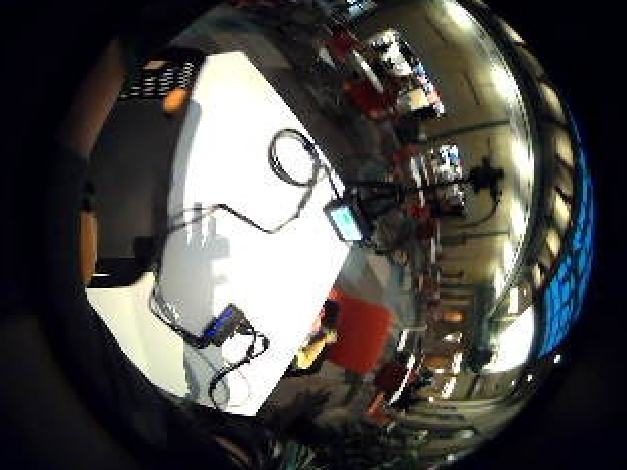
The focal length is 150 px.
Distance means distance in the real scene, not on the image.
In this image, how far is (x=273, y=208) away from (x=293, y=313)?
0.850 feet

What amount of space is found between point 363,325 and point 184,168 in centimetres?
88.3

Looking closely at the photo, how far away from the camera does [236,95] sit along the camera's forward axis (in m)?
0.242

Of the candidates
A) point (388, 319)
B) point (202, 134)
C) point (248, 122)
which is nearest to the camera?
point (202, 134)

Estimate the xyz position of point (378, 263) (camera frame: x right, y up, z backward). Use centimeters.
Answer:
(104.6, -47.1, -235.0)

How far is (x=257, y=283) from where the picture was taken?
303mm

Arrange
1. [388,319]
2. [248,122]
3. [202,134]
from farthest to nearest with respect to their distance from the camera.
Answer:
[388,319], [248,122], [202,134]

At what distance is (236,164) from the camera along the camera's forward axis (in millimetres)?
269

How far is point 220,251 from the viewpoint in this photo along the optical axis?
0.258 m

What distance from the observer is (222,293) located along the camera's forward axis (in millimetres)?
255

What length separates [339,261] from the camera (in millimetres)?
477

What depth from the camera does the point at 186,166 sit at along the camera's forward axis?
0.201 metres

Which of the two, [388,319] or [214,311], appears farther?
[388,319]

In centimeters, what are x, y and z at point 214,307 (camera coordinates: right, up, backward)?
(-18.6, -13.9, -24.1)

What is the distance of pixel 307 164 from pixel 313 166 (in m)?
0.021

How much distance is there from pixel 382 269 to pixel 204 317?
261.9 centimetres

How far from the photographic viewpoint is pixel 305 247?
0.391 meters

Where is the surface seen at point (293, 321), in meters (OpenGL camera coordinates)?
(-0.051, -0.219, -0.353)

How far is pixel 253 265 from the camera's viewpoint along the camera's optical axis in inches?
11.81

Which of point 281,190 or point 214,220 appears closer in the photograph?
point 214,220

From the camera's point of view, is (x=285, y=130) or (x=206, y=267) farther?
(x=285, y=130)

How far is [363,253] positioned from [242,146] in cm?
206.3

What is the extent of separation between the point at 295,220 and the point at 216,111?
31.1 centimetres
